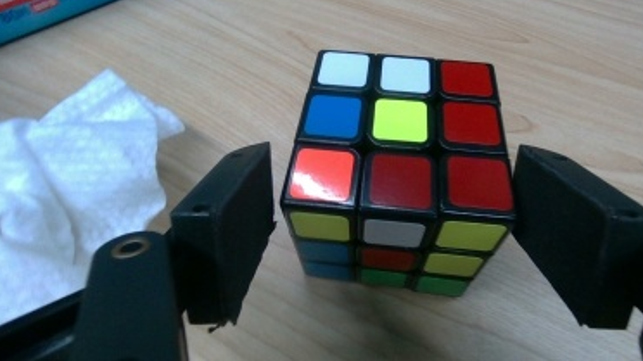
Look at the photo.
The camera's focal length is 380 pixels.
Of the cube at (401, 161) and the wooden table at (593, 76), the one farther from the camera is the wooden table.
